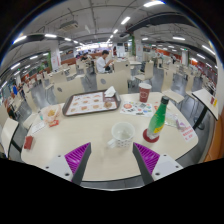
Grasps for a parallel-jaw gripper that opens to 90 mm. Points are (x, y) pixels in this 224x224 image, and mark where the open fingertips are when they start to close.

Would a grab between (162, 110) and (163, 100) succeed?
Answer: Yes

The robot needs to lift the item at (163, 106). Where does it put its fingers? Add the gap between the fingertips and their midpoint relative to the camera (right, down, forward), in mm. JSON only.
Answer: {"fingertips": [[157, 104], [168, 109]], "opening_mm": 47, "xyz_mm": [171, -17, 262]}

